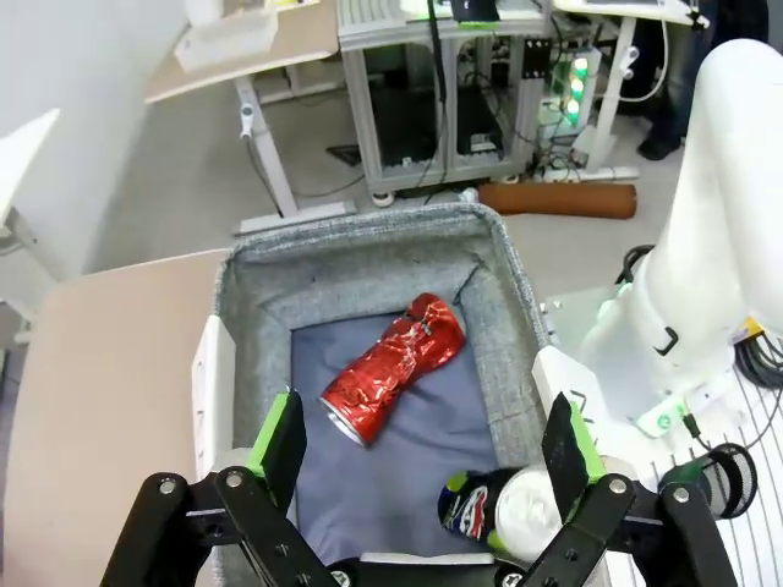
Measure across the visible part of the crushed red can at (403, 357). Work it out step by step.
Actual size ≈ 13.8 cm
Opposite edges: (338, 425), (451, 309)
Size in the image = √((451 - 338)² + (425 - 309)²) = 162 px
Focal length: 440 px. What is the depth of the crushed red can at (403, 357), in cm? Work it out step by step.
Depth = focal length × actual size / size in the image = 440 × 13.8 / 162 = 37.5 cm
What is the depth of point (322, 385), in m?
0.388
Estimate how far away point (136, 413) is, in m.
0.380
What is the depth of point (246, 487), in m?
0.096
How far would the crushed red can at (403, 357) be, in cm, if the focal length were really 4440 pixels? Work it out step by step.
Depth = focal length × actual size / size in the image = 4440 × 13.8 / 162 = 378.2 cm
